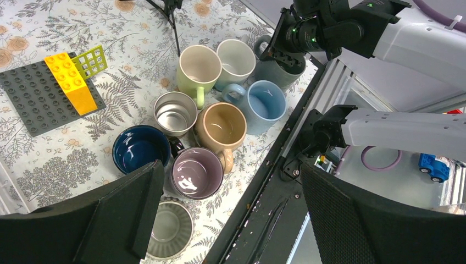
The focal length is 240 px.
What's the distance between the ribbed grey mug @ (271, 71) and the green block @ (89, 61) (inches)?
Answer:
14.1 in
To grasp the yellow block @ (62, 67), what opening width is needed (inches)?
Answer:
1.2 in
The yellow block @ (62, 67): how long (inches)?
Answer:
4.3 in
